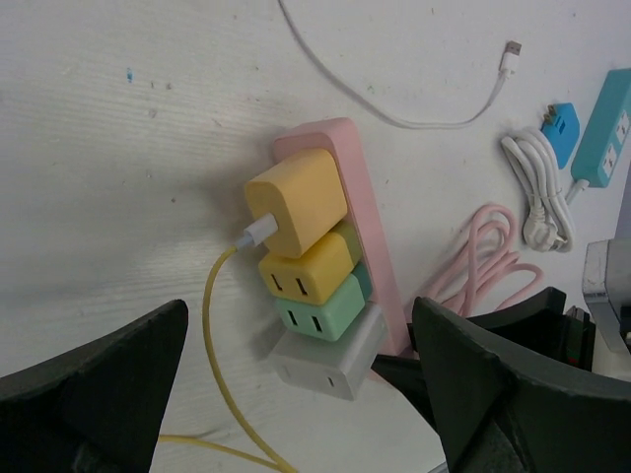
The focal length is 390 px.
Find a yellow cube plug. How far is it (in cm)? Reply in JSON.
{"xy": [301, 191], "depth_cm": 18.1}
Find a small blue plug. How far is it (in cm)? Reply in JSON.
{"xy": [562, 127], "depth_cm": 42.5}
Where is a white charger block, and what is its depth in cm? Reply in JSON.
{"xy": [331, 369], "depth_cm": 21.4}
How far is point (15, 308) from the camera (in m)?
0.17
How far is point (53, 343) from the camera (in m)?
0.19
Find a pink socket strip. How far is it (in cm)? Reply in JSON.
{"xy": [336, 135], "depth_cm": 19.4}
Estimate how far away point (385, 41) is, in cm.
27.4
